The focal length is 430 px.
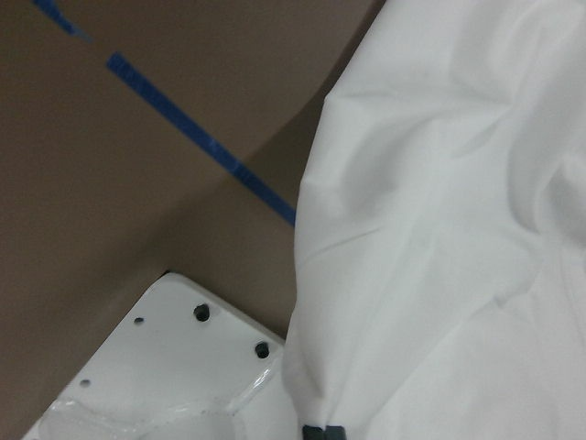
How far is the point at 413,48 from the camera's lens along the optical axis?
9.82 inches

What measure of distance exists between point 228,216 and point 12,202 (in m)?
0.131

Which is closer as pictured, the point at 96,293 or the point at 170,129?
the point at 170,129

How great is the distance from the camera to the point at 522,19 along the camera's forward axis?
0.257 metres

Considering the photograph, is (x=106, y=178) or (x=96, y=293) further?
(x=96, y=293)

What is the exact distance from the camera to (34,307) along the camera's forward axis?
0.282 metres

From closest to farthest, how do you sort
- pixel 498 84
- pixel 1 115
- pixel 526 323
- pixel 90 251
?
pixel 1 115 < pixel 498 84 < pixel 90 251 < pixel 526 323

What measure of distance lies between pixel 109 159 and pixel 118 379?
0.527 feet

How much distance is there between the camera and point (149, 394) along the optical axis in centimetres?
32.0

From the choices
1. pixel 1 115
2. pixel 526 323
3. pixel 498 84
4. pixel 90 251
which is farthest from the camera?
pixel 526 323

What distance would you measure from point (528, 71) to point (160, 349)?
311 mm

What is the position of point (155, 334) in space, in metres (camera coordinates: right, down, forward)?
(-0.099, 0.080, 0.306)

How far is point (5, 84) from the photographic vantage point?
23.4 cm

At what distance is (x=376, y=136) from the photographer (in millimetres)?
243

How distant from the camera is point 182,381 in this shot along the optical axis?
32.3 cm

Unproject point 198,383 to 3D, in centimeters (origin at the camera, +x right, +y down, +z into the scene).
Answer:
(-7.3, 12.4, 32.7)

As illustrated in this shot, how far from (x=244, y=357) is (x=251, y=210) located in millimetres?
117

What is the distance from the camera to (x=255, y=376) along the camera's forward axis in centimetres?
33.9

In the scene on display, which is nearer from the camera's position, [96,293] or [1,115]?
[1,115]

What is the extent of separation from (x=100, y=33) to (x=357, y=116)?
0.153m

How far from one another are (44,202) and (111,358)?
12.0 centimetres

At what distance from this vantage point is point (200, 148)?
277mm

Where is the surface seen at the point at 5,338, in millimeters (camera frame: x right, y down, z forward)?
(-193, 78, 284)
